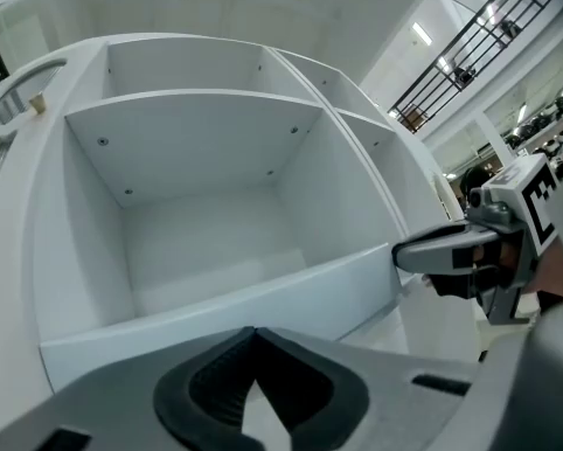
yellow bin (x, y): Not in frame.
range offset the point at x=147, y=259 behind the point at x=335, y=264: 13.5 centimeters.
more distant: the point at x=146, y=97 or the point at x=175, y=188: The point at x=175, y=188.
closest to lens, the white shelf at x=196, y=158 or the point at x=185, y=105: The point at x=185, y=105.
